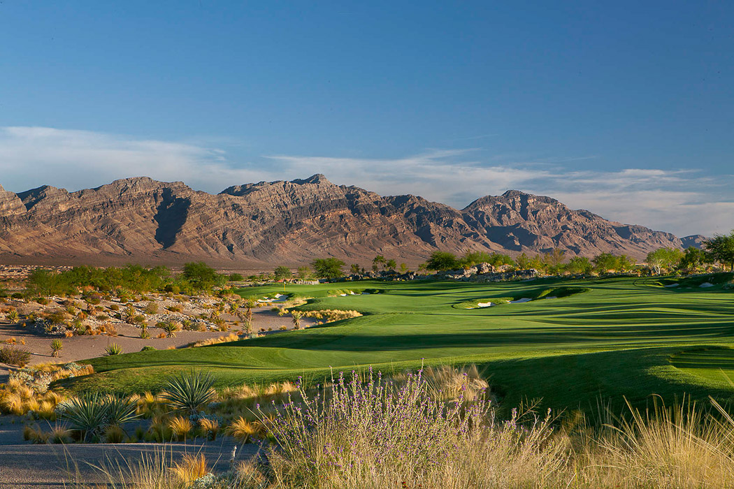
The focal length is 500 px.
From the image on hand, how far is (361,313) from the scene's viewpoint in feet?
139

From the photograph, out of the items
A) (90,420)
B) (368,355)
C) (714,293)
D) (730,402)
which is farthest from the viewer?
(714,293)

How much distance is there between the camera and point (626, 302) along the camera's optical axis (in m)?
35.5

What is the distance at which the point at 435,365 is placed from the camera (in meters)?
11.6

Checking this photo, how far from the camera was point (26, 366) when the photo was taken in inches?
886

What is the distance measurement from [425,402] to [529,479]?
1.32 m

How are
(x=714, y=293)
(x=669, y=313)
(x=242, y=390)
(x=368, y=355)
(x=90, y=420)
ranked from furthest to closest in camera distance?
(x=714, y=293)
(x=669, y=313)
(x=368, y=355)
(x=242, y=390)
(x=90, y=420)

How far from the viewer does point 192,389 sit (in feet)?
33.5

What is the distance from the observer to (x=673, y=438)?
4746 millimetres

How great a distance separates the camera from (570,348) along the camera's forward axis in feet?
47.1

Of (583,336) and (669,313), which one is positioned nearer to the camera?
(583,336)

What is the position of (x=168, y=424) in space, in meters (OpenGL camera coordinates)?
(-3.40, -3.09, -8.61)

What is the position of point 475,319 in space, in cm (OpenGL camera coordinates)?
(613, -427, -2848)

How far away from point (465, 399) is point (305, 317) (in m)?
38.3

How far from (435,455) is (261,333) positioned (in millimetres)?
32388

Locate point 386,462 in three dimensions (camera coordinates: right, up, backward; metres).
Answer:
(0.18, -1.99, -4.58)

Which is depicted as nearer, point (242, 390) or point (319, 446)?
point (319, 446)

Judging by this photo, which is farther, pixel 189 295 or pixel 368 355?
pixel 189 295

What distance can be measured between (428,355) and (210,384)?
716 cm

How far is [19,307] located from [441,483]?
42.2m

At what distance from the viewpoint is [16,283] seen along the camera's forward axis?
208 feet

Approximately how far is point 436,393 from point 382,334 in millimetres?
14655

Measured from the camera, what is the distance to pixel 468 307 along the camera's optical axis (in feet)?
151
